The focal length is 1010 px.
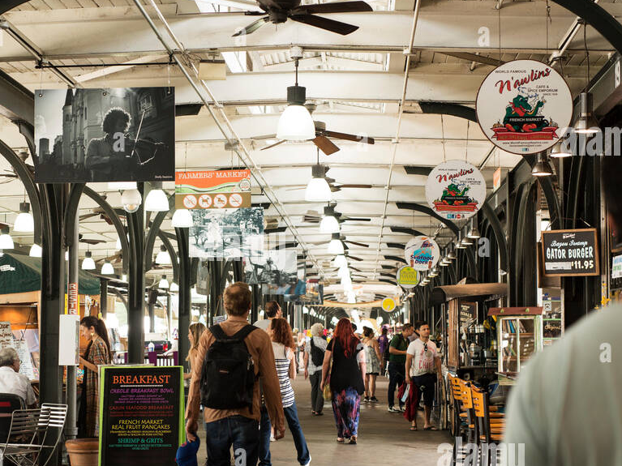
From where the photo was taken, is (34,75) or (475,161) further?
(475,161)

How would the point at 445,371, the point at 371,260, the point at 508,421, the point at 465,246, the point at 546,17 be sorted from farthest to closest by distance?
1. the point at 371,260
2. the point at 465,246
3. the point at 445,371
4. the point at 546,17
5. the point at 508,421

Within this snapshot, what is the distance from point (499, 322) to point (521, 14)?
6238mm

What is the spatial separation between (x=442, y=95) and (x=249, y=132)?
11.0 ft

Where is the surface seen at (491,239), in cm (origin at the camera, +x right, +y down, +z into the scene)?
(392, 15, 2231)

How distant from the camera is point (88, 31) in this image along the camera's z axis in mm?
10288

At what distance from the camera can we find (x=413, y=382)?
17034mm

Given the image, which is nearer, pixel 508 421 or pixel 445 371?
pixel 508 421

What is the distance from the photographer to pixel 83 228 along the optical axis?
25.7 m

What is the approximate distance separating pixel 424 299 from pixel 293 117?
30.7 metres

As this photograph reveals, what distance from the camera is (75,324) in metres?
11.8

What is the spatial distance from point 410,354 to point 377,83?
6214 millimetres

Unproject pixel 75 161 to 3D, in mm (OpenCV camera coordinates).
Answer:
(-2202, -668, 9309)

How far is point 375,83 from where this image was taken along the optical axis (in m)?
12.5

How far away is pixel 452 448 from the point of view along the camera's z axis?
531 inches

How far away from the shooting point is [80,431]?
487 inches

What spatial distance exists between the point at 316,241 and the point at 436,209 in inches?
664

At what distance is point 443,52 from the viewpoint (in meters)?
11.0

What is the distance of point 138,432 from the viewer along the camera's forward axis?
9.63 m

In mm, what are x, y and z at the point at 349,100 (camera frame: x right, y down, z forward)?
(466, -1634, 12635)

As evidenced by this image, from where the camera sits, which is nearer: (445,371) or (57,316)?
(57,316)

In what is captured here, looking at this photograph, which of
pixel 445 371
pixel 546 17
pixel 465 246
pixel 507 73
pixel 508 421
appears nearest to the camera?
pixel 508 421

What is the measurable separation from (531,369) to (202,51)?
30.7 ft
